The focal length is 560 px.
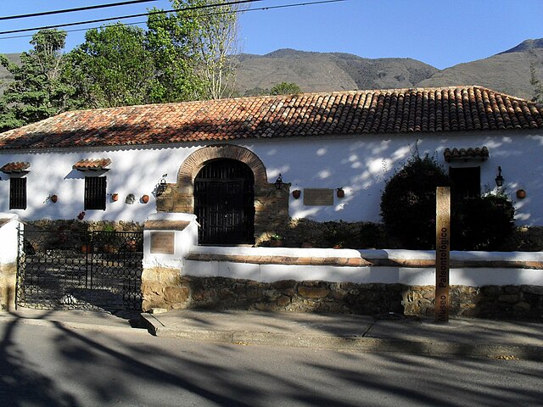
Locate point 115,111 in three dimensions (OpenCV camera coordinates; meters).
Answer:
(-6.45, -3.81, 23.08)

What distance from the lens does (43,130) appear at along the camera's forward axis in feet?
72.4

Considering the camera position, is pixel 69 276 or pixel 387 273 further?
pixel 69 276

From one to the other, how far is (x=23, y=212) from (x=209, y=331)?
615 inches

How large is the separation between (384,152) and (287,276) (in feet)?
29.2

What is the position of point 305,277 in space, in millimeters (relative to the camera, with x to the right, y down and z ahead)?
(556, 1200, 9008)

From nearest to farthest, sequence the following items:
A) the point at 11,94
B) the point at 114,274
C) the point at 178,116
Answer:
1. the point at 114,274
2. the point at 178,116
3. the point at 11,94

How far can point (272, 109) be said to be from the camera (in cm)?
1983

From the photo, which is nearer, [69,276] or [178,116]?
[69,276]

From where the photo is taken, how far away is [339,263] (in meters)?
8.86

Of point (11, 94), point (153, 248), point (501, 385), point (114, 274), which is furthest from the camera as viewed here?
point (11, 94)

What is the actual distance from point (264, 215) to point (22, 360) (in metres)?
11.5

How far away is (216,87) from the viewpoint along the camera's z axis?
3350 cm

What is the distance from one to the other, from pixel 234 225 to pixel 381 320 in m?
10.6

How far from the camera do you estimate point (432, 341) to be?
7.13 m

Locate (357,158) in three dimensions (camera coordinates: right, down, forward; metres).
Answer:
(2.64, -1.39, 17.11)

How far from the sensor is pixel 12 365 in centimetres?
651

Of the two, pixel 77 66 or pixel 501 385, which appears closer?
pixel 501 385

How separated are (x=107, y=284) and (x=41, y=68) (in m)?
25.7

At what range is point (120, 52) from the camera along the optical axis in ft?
107

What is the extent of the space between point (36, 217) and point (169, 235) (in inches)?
519

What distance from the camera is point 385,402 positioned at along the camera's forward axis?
525cm

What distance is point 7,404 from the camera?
5141 mm
